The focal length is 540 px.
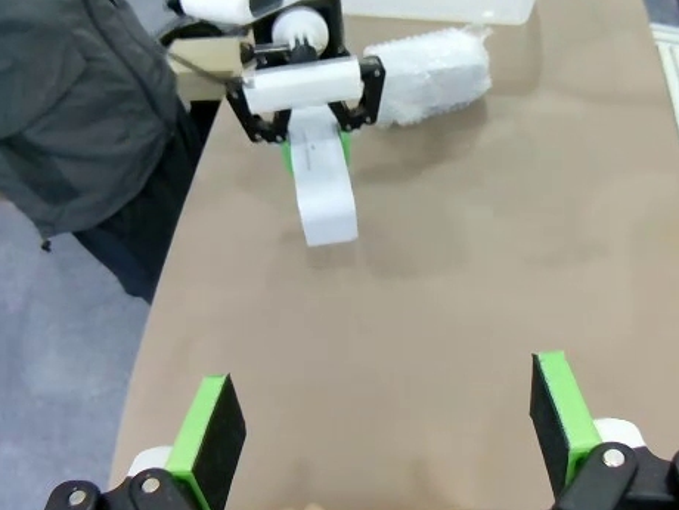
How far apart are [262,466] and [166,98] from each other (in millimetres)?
541

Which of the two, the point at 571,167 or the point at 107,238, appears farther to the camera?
the point at 107,238

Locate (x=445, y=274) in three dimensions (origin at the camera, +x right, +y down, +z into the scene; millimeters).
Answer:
(108, 20, 543)

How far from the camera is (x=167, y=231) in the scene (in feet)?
2.781

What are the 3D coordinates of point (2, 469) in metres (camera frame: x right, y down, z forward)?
(-1.123, 0.715, 1.433)

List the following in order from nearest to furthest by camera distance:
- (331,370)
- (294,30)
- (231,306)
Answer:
(294,30) < (331,370) < (231,306)

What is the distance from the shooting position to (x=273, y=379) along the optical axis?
51.9 centimetres

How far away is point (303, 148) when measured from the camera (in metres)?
0.479

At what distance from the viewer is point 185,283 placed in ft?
1.890

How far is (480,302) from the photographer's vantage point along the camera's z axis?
0.524m

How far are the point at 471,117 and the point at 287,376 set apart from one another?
369mm

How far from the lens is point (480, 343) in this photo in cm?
50.7

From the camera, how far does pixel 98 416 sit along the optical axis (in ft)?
4.882

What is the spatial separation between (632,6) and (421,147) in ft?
1.465

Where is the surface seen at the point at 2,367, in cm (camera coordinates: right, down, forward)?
(-117.8, 40.0, 158.8)

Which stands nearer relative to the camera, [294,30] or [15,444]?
[294,30]

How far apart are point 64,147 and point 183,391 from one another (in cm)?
34.0

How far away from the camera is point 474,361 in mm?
500

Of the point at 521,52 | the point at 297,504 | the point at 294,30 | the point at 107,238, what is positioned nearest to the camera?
the point at 294,30

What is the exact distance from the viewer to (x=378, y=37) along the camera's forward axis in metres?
0.697

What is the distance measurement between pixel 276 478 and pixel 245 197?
31.2cm

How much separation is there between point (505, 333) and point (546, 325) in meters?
0.043

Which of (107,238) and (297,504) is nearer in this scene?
(297,504)
